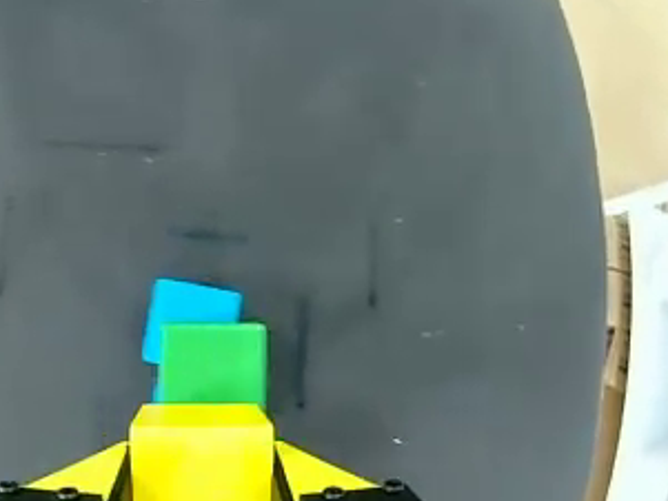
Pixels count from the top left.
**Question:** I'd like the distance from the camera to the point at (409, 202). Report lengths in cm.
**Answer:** 22.5 centimeters

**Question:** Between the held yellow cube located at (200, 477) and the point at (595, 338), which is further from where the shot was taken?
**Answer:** The point at (595, 338)

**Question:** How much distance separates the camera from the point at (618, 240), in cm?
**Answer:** 130.3 centimeters

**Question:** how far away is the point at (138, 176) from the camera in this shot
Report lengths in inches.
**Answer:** 7.2 inches

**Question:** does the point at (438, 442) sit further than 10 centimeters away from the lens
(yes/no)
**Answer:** Yes

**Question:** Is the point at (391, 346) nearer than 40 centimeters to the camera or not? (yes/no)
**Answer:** Yes

